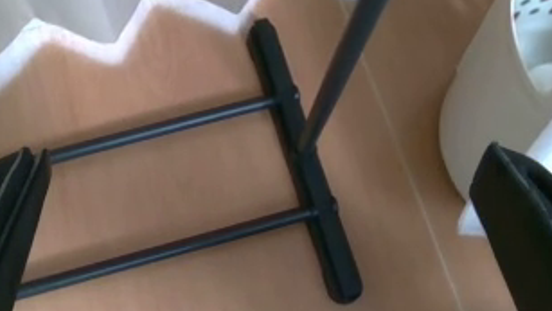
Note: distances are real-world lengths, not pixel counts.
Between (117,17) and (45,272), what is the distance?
0.354 meters

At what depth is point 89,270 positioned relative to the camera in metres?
0.710

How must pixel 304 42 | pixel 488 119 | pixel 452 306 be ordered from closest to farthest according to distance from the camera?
pixel 488 119, pixel 452 306, pixel 304 42

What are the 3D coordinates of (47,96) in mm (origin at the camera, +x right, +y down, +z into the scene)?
(-320, -84, 804)

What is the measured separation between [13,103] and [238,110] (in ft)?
1.030

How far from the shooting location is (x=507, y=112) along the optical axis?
0.593m

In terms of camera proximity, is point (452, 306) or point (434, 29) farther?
point (434, 29)

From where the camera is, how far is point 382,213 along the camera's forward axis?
0.792m

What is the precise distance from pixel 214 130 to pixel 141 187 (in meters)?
0.129

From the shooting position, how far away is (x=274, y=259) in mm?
753

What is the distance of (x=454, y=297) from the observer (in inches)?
29.88

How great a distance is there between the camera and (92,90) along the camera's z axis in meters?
0.814

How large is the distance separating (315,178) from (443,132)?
18.7cm

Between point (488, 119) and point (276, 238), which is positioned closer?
point (488, 119)

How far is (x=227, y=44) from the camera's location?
2.831ft

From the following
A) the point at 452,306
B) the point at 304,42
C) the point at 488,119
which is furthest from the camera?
the point at 304,42

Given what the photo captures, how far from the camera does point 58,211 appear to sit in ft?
2.445

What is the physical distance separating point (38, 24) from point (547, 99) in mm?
654

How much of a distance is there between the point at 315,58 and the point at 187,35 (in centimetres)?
18.8

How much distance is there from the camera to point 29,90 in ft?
2.637

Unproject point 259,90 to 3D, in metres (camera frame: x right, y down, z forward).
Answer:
(-0.025, -0.090, 0.840)

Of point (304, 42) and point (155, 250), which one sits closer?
point (155, 250)

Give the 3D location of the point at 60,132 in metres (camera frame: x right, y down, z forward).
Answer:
(-0.296, -0.032, 0.785)
